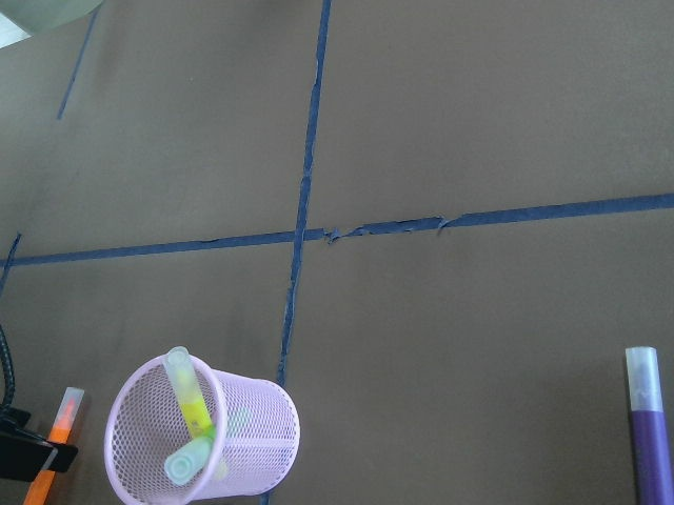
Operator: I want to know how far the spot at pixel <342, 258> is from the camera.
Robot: Around 39.5 cm
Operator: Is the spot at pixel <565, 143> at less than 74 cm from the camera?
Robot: Yes
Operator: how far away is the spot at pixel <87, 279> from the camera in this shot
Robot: Around 51.6 cm
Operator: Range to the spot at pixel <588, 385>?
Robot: Around 29.2 cm
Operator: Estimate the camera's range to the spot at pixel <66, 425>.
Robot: Around 44.3 cm
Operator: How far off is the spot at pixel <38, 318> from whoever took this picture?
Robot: Around 52.8 cm
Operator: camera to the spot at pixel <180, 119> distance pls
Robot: Around 54.9 cm
